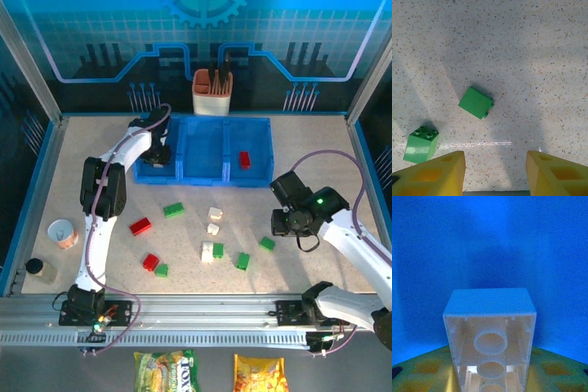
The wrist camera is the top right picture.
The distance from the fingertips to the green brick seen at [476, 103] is 14 centimeters.
